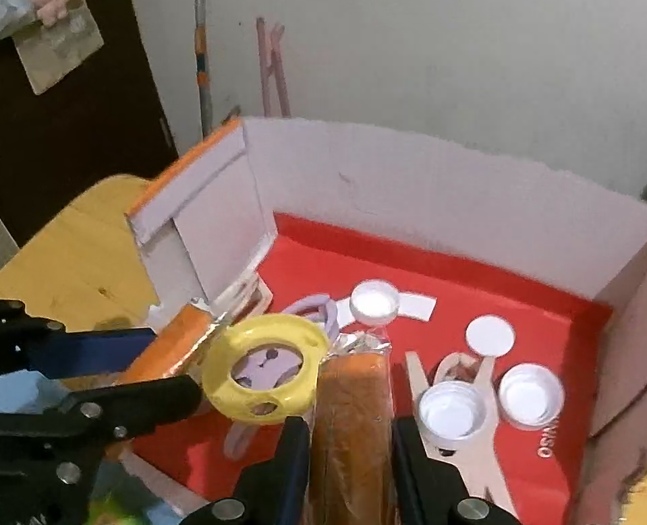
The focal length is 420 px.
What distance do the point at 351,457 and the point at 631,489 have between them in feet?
0.442

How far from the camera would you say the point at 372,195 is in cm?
27.0

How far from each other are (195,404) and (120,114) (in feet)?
5.471

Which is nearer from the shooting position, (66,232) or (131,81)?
(66,232)

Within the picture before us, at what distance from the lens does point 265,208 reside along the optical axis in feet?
1.053

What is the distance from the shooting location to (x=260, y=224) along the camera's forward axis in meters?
0.326

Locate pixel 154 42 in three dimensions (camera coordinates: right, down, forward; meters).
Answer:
(-0.671, -0.894, 1.397)

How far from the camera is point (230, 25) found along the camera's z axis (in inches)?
47.61

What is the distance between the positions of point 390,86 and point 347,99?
154mm

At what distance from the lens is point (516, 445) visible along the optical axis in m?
0.195

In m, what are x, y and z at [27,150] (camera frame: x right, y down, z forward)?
(-1.011, -0.425, 1.136)

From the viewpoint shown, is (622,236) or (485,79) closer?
(622,236)

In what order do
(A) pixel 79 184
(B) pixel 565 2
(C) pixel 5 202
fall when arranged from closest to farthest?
1. (B) pixel 565 2
2. (C) pixel 5 202
3. (A) pixel 79 184

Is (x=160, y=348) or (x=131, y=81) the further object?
(x=131, y=81)

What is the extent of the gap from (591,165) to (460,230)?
0.958m

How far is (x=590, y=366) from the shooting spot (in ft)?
0.724

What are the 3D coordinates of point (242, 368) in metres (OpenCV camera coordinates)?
(-0.047, 0.059, 0.229)

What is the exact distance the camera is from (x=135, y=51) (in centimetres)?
141.6

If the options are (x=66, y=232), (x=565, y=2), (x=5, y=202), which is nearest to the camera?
(x=66, y=232)

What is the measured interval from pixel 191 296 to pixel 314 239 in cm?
10.1

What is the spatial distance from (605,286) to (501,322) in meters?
0.075

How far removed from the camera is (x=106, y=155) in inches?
57.73

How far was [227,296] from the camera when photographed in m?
0.291
